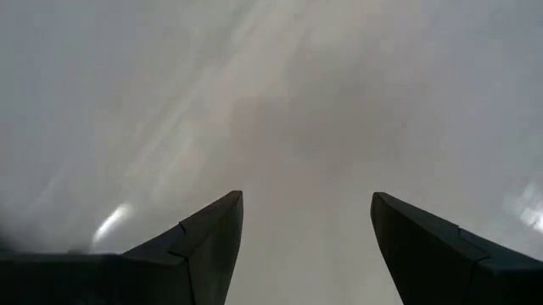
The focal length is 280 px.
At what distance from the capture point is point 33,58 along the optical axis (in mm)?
165

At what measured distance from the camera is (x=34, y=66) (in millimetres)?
167

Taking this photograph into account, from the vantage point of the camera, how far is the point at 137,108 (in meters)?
0.17

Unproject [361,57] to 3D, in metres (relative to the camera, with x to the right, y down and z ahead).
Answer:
(0.046, -0.052, 0.143)

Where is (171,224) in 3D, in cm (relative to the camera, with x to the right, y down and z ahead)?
(-7.1, 4.7, 19.0)

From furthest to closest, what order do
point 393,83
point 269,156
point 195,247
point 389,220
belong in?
1. point 269,156
2. point 393,83
3. point 389,220
4. point 195,247

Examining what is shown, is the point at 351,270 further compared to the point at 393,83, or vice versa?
the point at 351,270

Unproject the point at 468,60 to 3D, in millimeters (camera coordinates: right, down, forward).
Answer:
(99, -48, 138)

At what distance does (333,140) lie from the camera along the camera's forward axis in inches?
6.24

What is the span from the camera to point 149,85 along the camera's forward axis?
0.16 meters

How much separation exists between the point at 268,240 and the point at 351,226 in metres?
0.06

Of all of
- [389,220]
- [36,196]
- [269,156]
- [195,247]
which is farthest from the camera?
[36,196]

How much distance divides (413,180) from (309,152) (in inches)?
2.47

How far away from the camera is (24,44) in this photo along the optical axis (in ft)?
0.54

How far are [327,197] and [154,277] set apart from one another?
13.5 cm

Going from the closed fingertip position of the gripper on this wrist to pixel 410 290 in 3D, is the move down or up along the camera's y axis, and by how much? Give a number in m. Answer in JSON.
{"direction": "down", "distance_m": 0.019}

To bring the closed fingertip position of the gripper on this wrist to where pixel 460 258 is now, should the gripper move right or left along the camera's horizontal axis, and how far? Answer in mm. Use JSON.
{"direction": "right", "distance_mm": 30}

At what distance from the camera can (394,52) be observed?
0.462 feet

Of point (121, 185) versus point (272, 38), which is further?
point (121, 185)

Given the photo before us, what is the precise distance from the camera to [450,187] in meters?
0.16

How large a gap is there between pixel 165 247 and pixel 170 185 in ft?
0.41

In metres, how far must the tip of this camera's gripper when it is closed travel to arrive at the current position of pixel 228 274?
0.04

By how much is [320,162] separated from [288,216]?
0.04m

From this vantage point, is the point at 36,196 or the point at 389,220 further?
the point at 36,196

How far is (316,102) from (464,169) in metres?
0.09

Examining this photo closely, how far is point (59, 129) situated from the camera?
0.583 ft

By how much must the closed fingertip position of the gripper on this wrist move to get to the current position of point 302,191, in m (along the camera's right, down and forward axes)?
(0.008, 0.003, 0.061)
